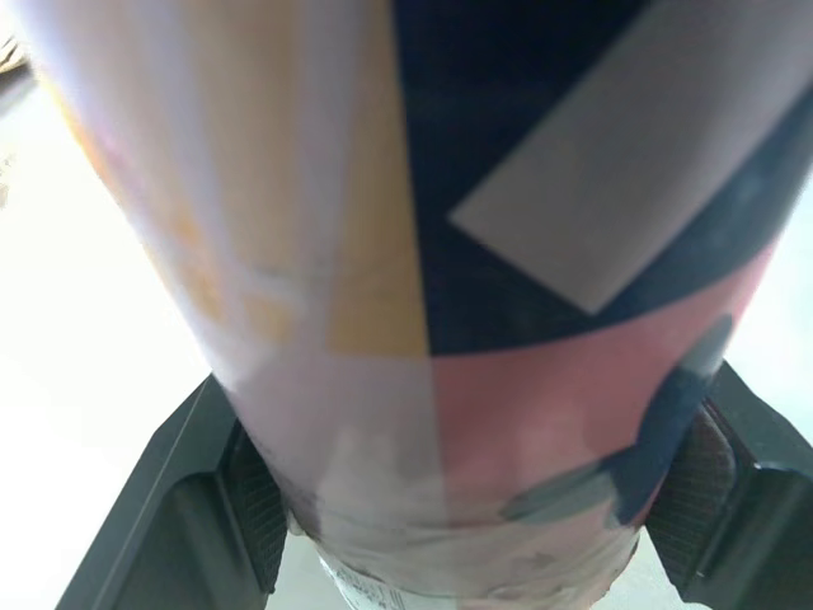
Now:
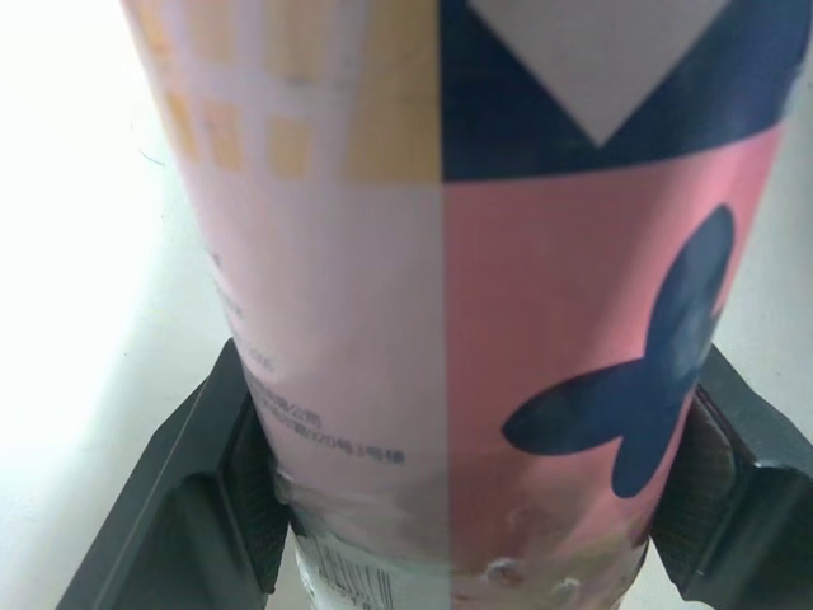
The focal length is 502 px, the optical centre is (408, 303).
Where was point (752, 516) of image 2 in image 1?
on the gripper
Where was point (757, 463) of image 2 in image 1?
on the gripper
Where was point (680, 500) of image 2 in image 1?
on the gripper
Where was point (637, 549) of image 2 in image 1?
on the gripper
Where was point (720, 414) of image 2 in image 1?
on the gripper
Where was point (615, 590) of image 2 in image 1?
on the gripper
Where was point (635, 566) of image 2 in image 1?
on the gripper
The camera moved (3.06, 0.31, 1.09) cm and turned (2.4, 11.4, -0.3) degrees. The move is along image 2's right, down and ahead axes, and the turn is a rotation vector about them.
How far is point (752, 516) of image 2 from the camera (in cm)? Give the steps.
In image 1: it moves with the camera, so can't triangulate
Depth by eye ≈ 5.8 cm
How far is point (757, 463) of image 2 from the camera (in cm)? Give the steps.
In image 1: it moves with the camera, so can't triangulate
Depth by eye ≈ 5.6 cm
